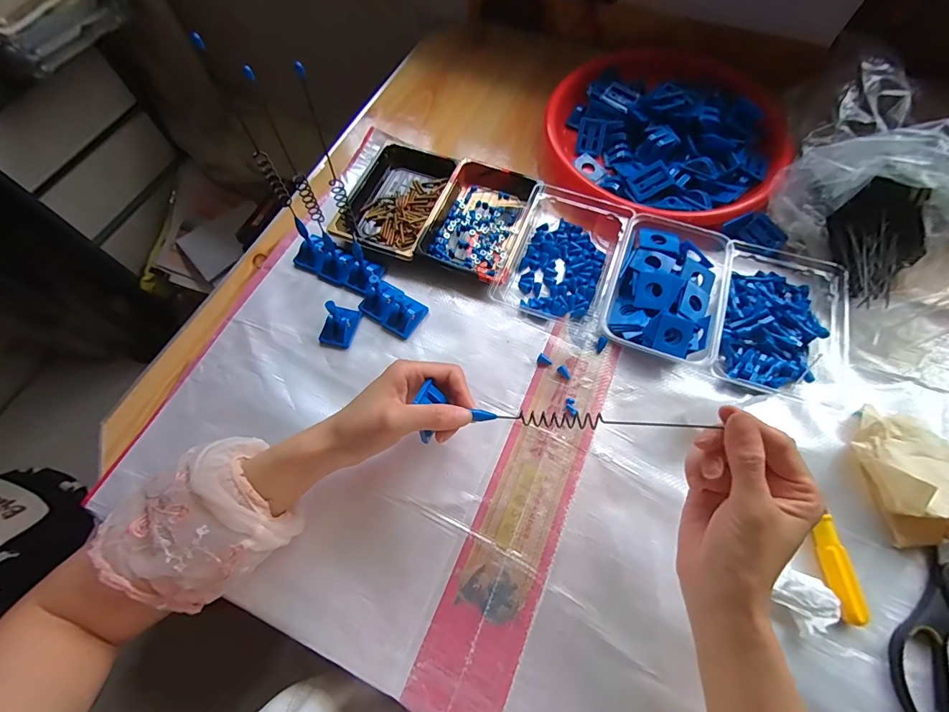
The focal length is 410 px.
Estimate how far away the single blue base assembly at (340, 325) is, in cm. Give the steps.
Edge pixels: (344, 307), (330, 347)
True size ≈ 4.4 cm
Size in the image = sqrt((344 - 330)^2 + (347 - 307)^2) = 42 px
Depth = focal length * true size / size in the image = 410 * 4.4 / 42 = 43.0 cm
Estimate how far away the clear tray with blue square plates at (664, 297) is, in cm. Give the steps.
Edge pixels: (685, 226), (652, 352)
True size ≈ 13.9 cm
Size in the image = sqrt((685 - 652)^2 + (352 - 226)^2) = 130 px
Depth = focal length * true size / size in the image = 410 * 13.9 / 130 = 43.8 cm
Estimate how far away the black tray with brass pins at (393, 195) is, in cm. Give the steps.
Edge pixels: (420, 150), (367, 248)
True size ≈ 13.6 cm
Size in the image = sqrt((420 - 367)^2 + (248 - 150)^2) = 111 px
Depth = focal length * true size / size in the image = 410 * 13.6 / 111 = 50.2 cm
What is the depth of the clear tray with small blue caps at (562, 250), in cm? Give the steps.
Edge pixels: (577, 194), (538, 317)
True size ≈ 14.6 cm
Size in the image = sqrt((577 - 538)^2 + (317 - 194)^2) = 129 px
Depth = focal length * true size / size in the image = 410 * 14.6 / 129 = 46.4 cm
